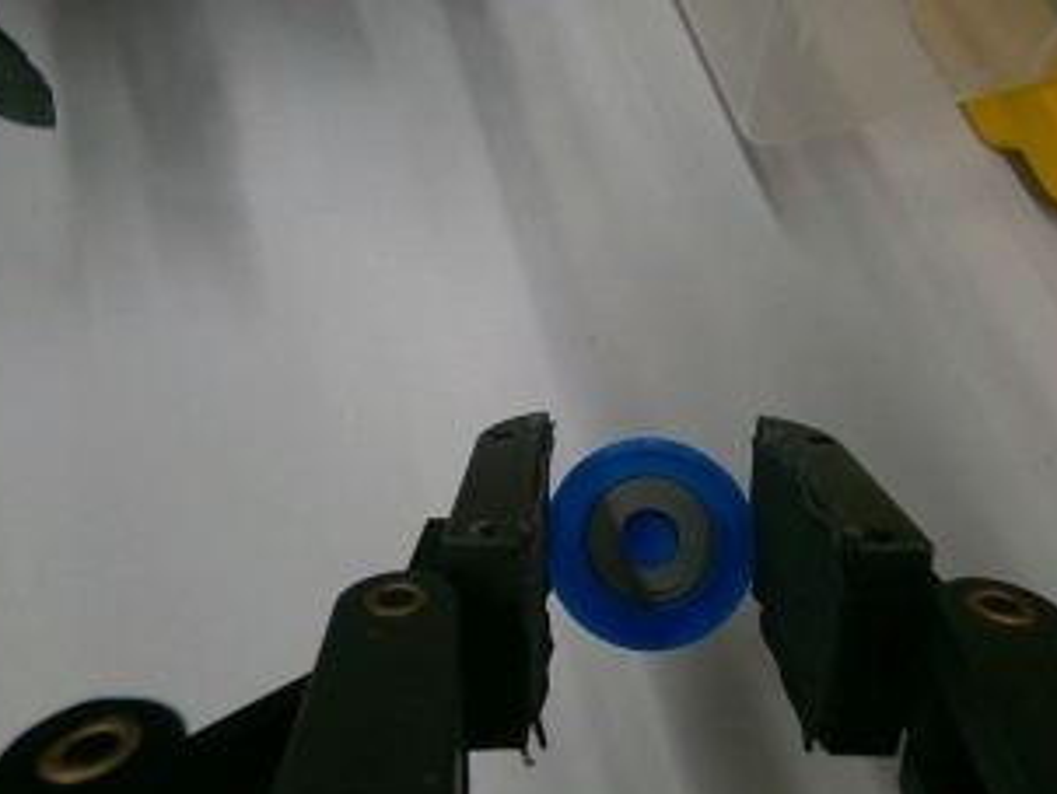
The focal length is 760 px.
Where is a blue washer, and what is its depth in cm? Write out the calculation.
Pixel: (663, 620)
Edge pixels: (651, 438), (651, 648)
Span in the image = 648 - 438 = 210 px
Actual span ≈ 2.4 cm
Depth = focal length · actual span / span in the image = 760 · 2.4 / 210 = 8.7 cm
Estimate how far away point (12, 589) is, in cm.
15.7
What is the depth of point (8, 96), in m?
0.143
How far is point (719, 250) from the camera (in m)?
0.188
